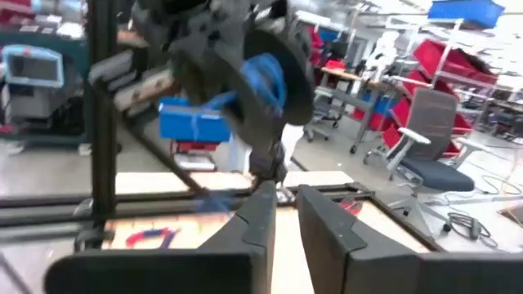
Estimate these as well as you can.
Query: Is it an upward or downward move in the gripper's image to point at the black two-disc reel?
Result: Up.
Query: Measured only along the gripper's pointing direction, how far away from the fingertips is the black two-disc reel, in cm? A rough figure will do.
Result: 11 cm.
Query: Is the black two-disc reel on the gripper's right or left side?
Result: Left.
